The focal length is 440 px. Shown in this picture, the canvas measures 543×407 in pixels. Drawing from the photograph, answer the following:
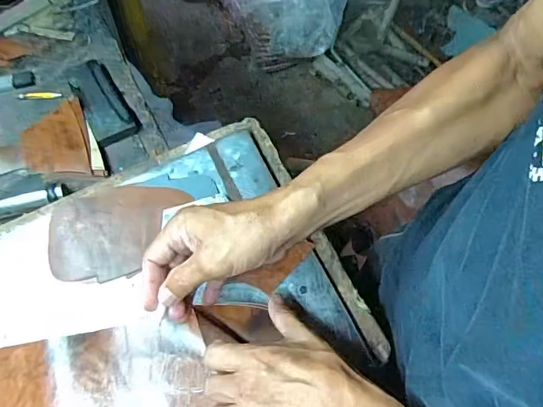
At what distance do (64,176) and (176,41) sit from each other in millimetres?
1413

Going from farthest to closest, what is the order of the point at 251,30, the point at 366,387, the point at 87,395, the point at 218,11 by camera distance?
the point at 218,11 → the point at 251,30 → the point at 87,395 → the point at 366,387

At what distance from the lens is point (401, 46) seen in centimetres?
163.0

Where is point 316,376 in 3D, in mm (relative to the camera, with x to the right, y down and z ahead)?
(34, 128, 329)

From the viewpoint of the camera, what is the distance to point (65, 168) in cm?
54.4

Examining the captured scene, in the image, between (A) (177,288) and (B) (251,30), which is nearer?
(A) (177,288)

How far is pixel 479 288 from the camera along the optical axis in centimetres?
27.3

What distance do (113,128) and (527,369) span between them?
1.677 ft

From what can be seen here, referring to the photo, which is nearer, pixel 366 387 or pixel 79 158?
pixel 366 387

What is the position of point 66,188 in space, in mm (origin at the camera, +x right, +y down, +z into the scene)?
(-242, -17, 524)

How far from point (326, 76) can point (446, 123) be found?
1.486 metres

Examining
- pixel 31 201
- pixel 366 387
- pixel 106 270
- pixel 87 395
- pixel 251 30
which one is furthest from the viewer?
pixel 251 30

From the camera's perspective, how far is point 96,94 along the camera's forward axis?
1.963 ft

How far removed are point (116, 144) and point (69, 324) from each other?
235mm

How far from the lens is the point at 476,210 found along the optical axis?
30.8 centimetres

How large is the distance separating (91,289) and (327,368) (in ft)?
0.869

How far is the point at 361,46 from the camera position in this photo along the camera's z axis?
5.449 ft

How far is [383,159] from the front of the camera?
34.3cm

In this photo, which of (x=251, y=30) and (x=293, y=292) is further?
(x=251, y=30)

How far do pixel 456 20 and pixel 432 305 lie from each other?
152.4 cm

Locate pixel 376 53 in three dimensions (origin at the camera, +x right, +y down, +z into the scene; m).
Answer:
(0.395, -0.563, 1.664)

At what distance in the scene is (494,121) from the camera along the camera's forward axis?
0.352 metres

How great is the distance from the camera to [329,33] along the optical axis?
1.608m
